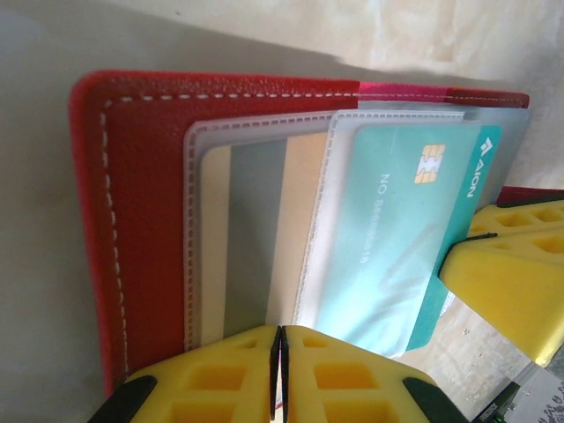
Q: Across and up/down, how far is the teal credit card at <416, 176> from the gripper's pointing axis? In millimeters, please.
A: Right: 37 millimeters; up: 40 millimeters
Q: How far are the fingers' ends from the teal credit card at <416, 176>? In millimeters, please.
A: 58 millimeters
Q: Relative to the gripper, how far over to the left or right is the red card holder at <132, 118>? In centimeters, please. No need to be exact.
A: Left: 2 centimeters
